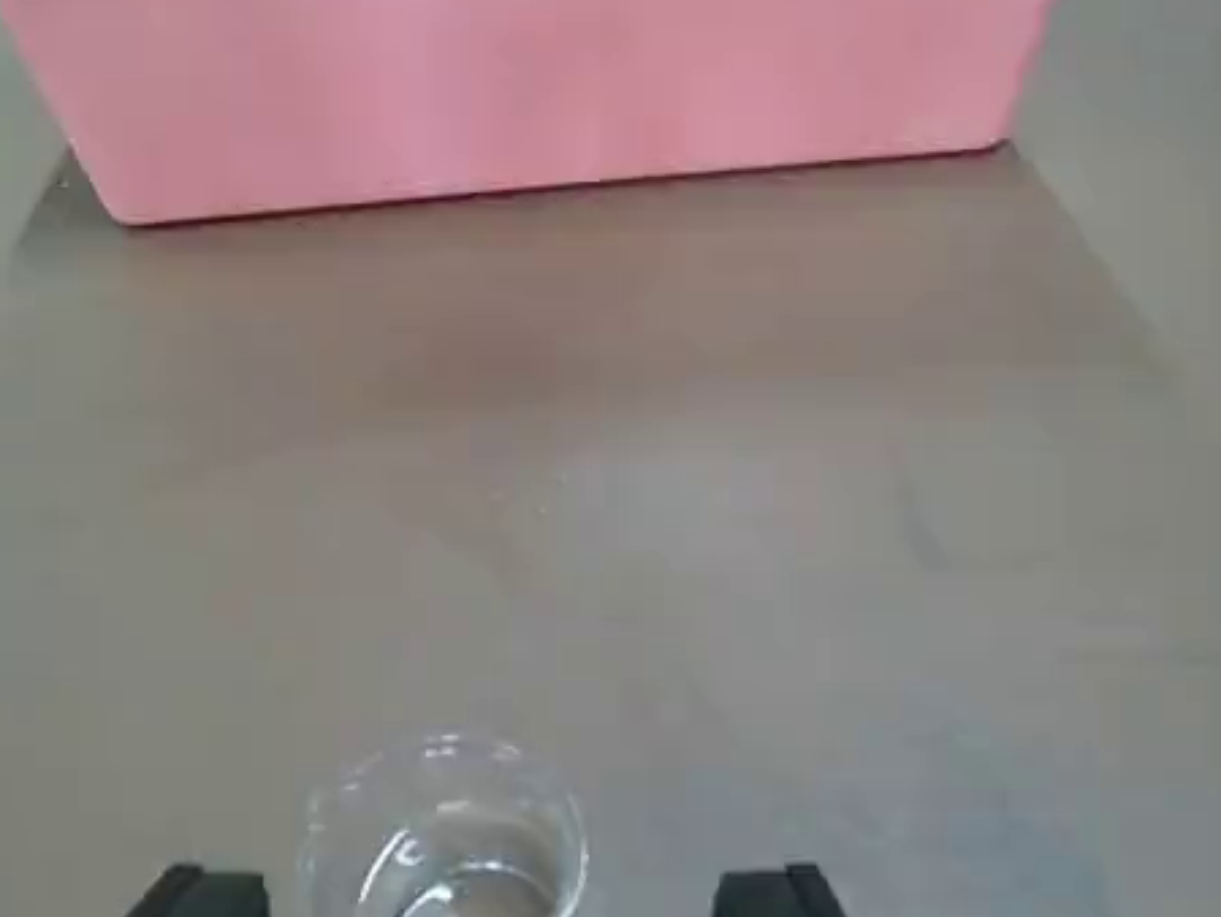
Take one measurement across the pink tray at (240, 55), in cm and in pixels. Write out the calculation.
Physical span ≈ 29.8 cm
Edge pixels: (25, 61), (1026, 61)
Span in the image = 1026 - 25 = 1001 px
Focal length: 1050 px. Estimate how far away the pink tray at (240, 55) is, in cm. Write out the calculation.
Depth = focal length × physical span / span in the image = 1050 × 29.8 / 1001 = 31.3 cm
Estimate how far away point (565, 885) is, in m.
0.183
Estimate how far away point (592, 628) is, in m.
0.224
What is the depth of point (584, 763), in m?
0.202
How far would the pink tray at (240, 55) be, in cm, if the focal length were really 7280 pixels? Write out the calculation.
Depth = focal length × physical span / span in the image = 7280 × 29.8 / 1001 = 216.7 cm
